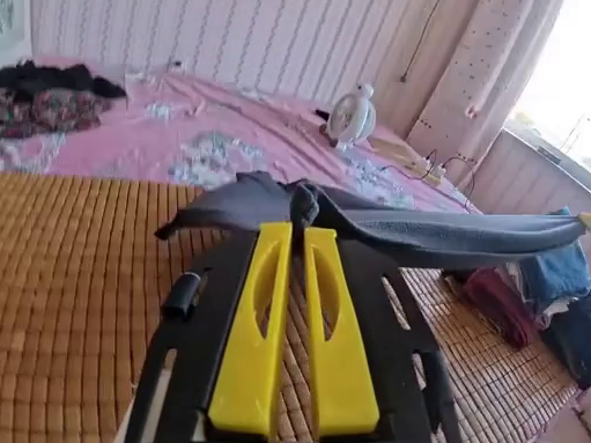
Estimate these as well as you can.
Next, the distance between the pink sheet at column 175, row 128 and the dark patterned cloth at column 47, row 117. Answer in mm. It's about 528 millimetres.
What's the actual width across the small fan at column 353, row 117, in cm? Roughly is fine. About 30 centimetres across.
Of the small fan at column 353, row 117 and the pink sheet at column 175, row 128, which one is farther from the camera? The more distant is the small fan.
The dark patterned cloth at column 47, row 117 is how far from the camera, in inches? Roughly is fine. Looks like 37 inches.
